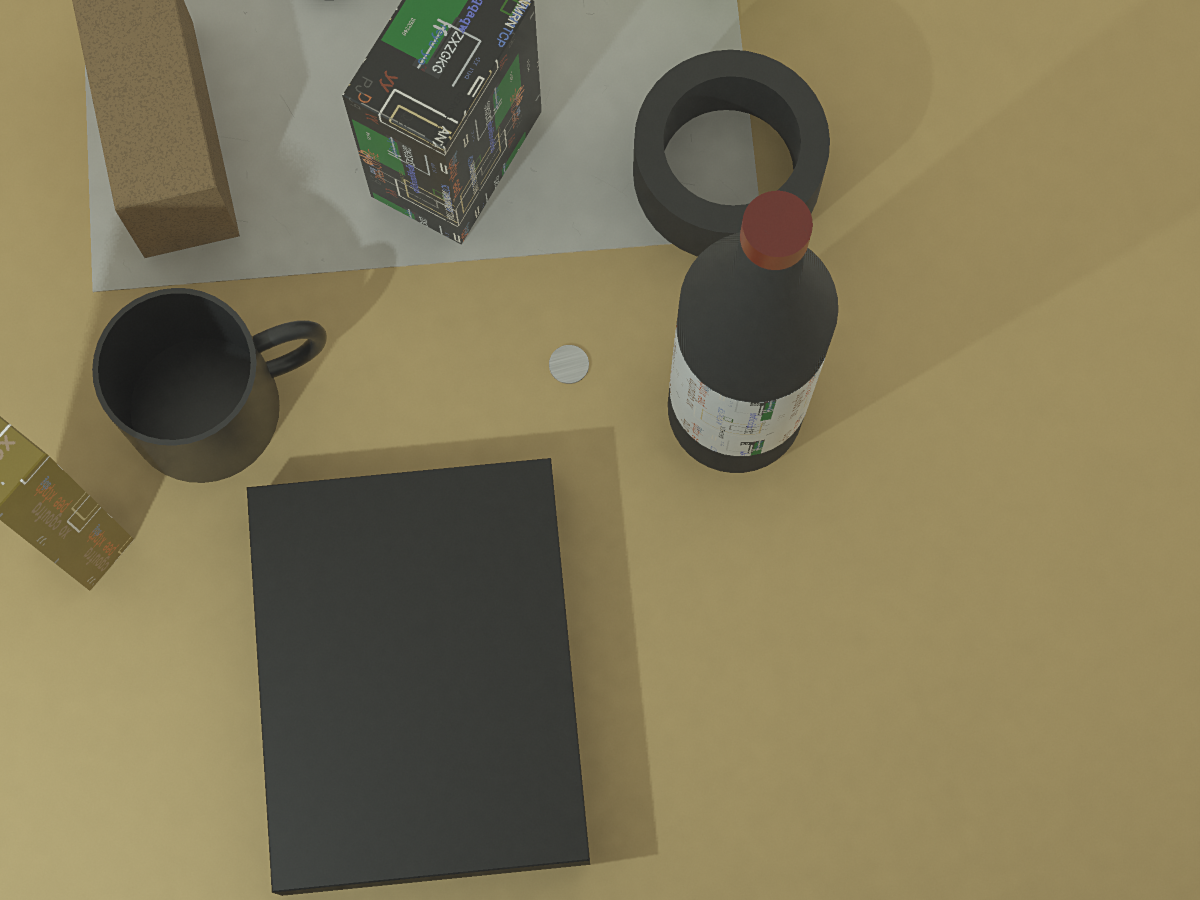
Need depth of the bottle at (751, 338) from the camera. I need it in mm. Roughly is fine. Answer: 1015 mm
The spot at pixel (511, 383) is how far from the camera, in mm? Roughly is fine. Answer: 1233 mm
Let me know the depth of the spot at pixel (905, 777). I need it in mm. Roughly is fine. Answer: 1180 mm
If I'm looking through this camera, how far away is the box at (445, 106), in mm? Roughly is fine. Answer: 1114 mm
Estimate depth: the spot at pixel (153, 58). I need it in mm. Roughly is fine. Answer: 1192 mm
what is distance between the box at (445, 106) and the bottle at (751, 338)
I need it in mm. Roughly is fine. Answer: 216 mm
